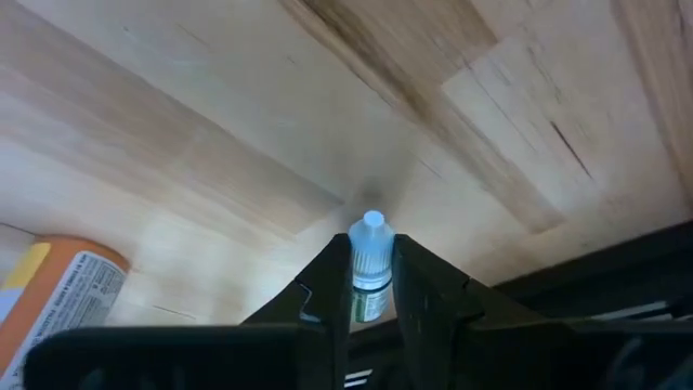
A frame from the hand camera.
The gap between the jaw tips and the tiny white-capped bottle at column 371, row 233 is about 0.9 centimeters.
